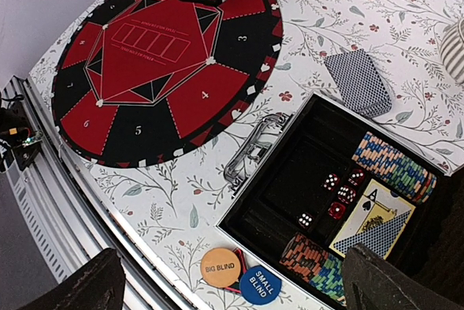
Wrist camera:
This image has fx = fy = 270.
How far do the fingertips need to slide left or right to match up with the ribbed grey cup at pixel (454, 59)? Right 315 millimeters
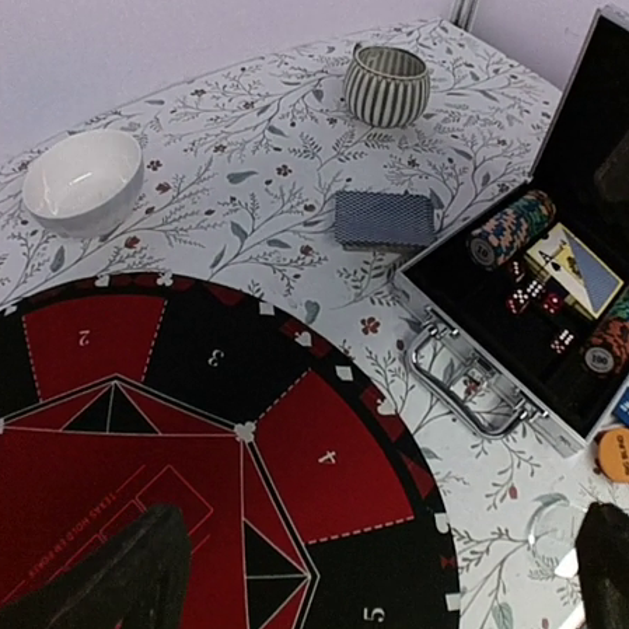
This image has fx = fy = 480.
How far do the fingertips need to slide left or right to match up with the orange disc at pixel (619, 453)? Right 192 millimeters
